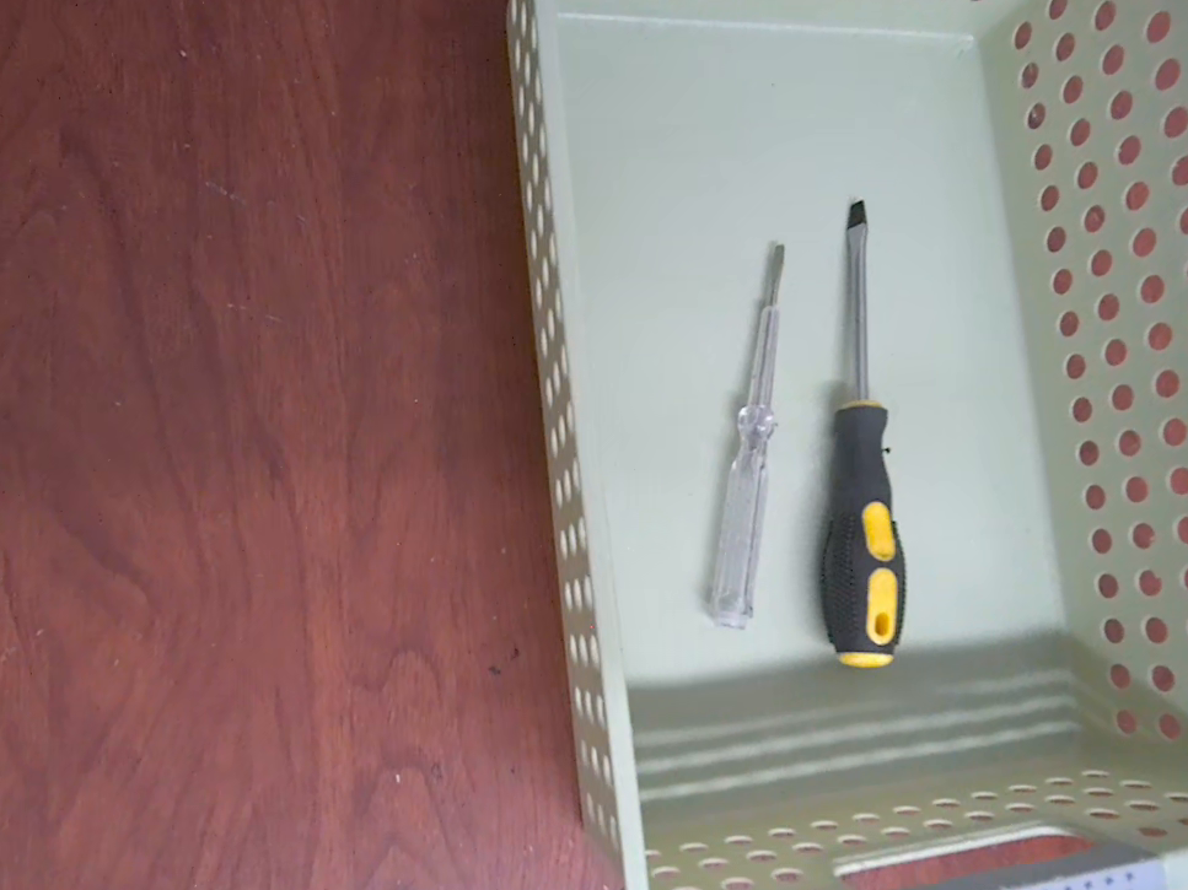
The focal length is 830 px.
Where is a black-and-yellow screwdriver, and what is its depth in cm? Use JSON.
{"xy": [863, 580], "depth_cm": 27.1}
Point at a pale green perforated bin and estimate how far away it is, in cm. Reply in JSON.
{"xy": [961, 63], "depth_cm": 32.9}
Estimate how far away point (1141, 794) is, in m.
0.258
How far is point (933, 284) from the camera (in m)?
0.313
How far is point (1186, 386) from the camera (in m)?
0.261
